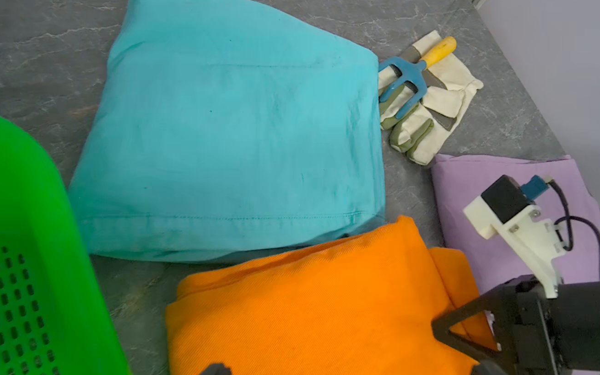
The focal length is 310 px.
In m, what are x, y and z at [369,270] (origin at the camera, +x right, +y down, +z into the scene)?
(0.065, 0.071, 0.271)

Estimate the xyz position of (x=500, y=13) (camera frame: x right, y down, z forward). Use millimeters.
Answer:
(426, -346, 614)

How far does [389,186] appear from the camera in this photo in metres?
0.374

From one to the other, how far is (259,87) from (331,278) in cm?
19.5

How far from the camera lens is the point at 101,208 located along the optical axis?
10.23 inches

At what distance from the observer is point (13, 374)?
0.232 metres

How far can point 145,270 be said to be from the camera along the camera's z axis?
27.3 centimetres

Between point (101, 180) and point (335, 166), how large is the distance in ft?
0.649

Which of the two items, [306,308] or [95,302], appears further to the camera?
[306,308]

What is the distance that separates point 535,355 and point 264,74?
325 millimetres

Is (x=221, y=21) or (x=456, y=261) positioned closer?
(x=456, y=261)

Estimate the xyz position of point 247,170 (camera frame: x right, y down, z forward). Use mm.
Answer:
(-46, -14, 300)

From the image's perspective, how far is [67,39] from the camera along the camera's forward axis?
34.5 cm

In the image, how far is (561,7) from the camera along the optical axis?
1.687 feet

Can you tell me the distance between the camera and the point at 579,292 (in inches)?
6.99

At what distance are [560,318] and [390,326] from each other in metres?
0.127

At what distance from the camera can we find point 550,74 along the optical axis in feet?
1.766

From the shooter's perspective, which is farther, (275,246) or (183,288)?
(275,246)

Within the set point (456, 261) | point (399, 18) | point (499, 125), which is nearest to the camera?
point (456, 261)

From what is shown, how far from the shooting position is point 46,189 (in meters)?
0.188

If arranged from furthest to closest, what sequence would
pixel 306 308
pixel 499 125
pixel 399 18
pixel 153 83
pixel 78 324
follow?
pixel 399 18 → pixel 499 125 → pixel 153 83 → pixel 306 308 → pixel 78 324

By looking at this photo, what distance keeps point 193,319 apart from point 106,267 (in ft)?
0.286

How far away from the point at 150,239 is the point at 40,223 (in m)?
0.083
